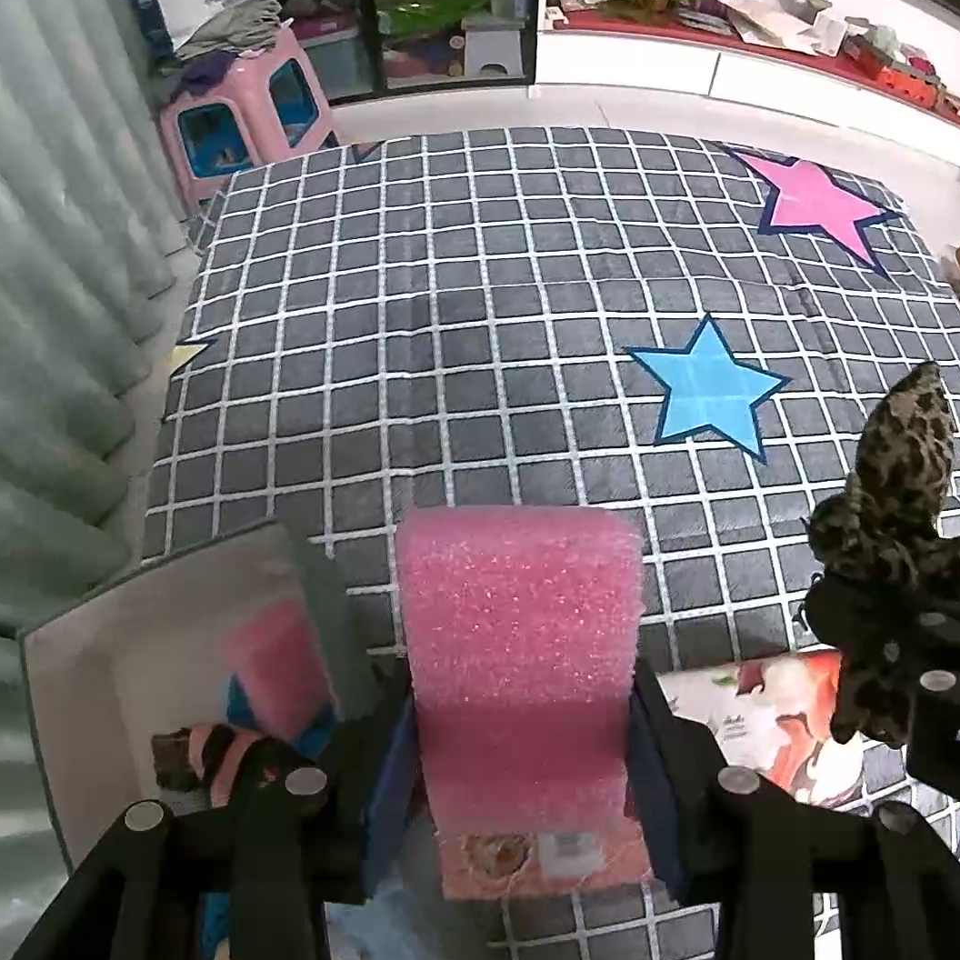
Weighing the pink stool against the pink foam sponge near (521, 602) for camera distance, the nearer is the pink foam sponge.
To fit around the pink foam sponge near (521, 602), the fingers should spread 4.2 cm.
A straight line from the pink foam sponge near (521, 602) to the pink stool near (263, 113) would be 133.4 cm long.
